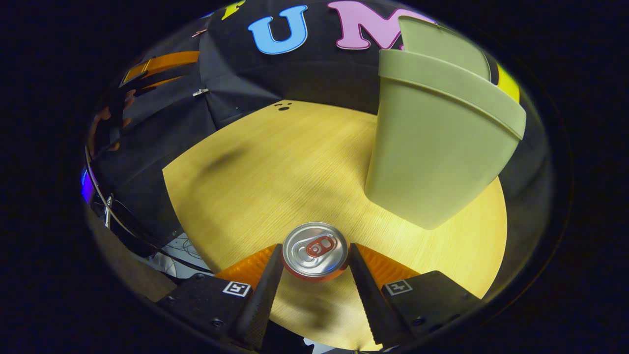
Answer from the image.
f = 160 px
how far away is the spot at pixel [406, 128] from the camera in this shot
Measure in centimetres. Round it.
15 cm from the camera.
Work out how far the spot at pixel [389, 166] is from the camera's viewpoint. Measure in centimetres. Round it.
Maybe 21 cm.
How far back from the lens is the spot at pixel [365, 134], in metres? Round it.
Maybe 0.46 m.
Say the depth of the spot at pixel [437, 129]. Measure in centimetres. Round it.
I'd say 12 cm.
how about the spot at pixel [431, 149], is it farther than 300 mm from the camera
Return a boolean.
false
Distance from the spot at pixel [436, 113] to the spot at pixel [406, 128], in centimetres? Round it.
Around 5 cm, point to point.
